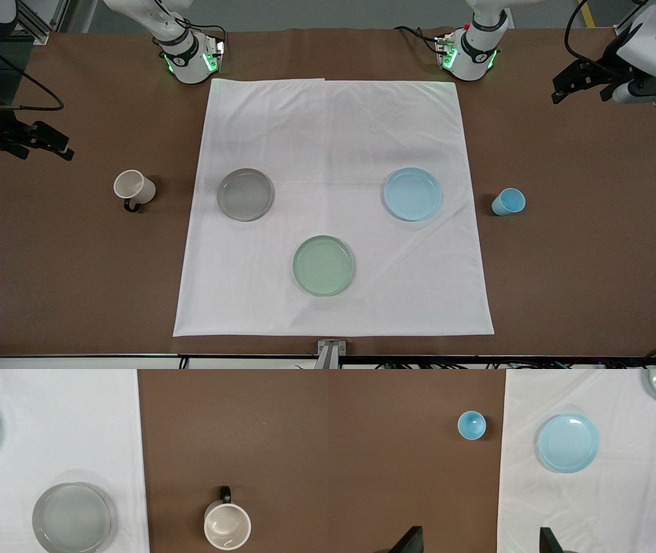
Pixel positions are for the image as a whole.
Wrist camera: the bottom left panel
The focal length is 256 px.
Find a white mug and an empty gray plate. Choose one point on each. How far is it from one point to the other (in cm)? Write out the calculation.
White mug: at (226, 525), depth ≈ 59.0 cm
Empty gray plate: at (71, 520), depth ≈ 60.2 cm
Offset across the image ≈ 36.3 cm
Depth offset = 60.2 - 59.0 = 1.2 cm
Total distance = √(offset across the image² + depth offset²) = √(36.3² + 1.2²) = 36.3 cm
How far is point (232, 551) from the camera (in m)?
0.601
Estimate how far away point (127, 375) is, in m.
0.584
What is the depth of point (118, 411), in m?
0.589
